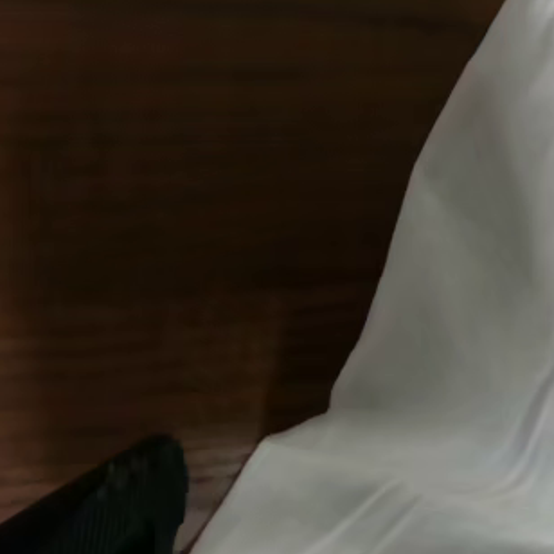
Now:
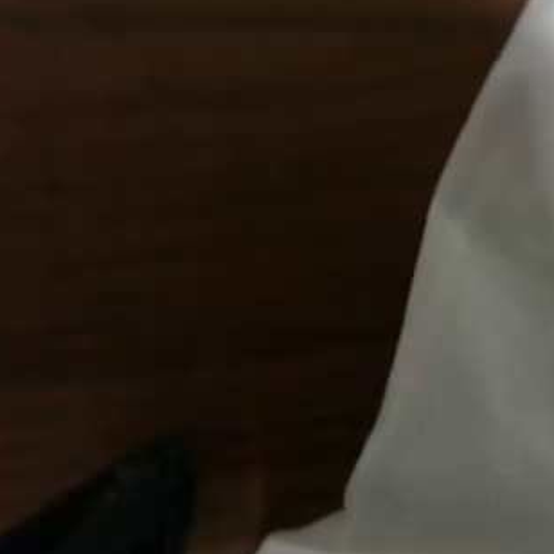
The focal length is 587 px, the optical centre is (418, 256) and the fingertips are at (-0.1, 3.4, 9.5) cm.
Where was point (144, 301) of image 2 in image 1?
[170, 236]
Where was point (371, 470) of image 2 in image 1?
[351, 383]
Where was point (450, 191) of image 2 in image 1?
[428, 163]
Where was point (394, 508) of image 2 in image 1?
[370, 416]
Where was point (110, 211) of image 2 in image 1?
[144, 162]
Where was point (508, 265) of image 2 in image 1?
[472, 226]
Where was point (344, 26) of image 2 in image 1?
[346, 20]
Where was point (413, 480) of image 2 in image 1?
[386, 394]
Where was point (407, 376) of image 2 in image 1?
[383, 313]
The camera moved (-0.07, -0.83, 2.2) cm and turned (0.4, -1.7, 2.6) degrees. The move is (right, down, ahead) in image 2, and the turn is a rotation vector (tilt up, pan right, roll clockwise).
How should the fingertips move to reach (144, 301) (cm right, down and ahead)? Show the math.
Same point in image 1: (170, 236)
Lens distortion: small
Corrected for the turn = (170, 236) rotated by (-0.4, 1.7, -2.6) degrees = (190, 251)
Shift in y = 251 − 301 = -50 px
Pixels from centre = 251 − 256 = -5 px
Depth = (focal length × move down − pixels from centre × move ahead) ÷ shift = (587 × (-0.83) − (-5) × 2.2) ÷ (-50) = (-487.21 − (-11)) ÷ (-50) = -476.21 ÷ (-50) = 9.5 cm
Right of the camera = (x − centre x) × depth ÷ focal length = (144 − 418) × 9.5 ÷ 587 = -4.4 cm
Down from the camera = (y − centre y) × depth ÷ focal length = (301 − 256) × 9.5 ÷ 587 = 0.7 cm
Offset = (right, down, depth) − fingertips = (-4.4, 0.7, 9.5) − (-0.1, 3.4, 9.5) = (-4.3, -2.7, 0.0) cm
Between the fingers? no
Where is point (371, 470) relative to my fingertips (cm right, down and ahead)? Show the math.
Same point in image 1: (351, 383)
Lens distortion: small
Corrected for the turn = (351, 383) rotated by (-0.4, 1.7, -2.6) degrees = (374, 389)
Shift in y = 389 − 470 = -81 px
Pixels from centre = 389 − 256 = 133 px
Depth = (focal length × move down − pixels from centre × move ahead) ÷ shift = (587 × (-0.83) − 133 × 2.2) ÷ (-81) = (-487.21 − 292.6) ÷ (-81) = -779.81 ÷ (-81) = 9.6 cm
Right of the camera = (x − centre x) × depth ÷ focal length = (371 − 418) × 9.6 ÷ 587 = -0.8 cm
Down from the camera = (y − centre y) × depth ÷ focal length = (470 − 256) × 9.6 ÷ 587 = 3.5 cm
Offset = (right, down, depth) − fingertips = (-0.8, 3.5, 9.6) − (-0.1, 3.4, 9.5) = (-0.7, 0.1, 0.1) cm
Between the fingers? yes
